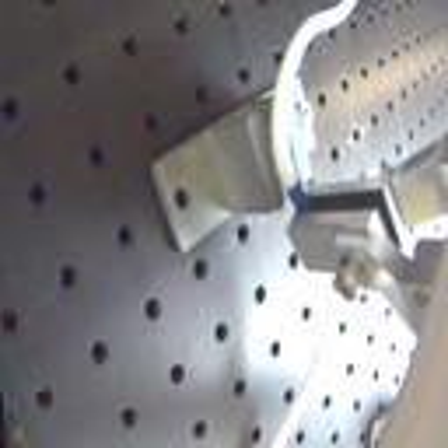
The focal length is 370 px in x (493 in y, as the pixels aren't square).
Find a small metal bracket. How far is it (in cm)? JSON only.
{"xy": [218, 173], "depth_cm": 15.6}
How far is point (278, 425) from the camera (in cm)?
18.6
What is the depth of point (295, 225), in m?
0.133
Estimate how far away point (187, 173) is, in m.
0.147
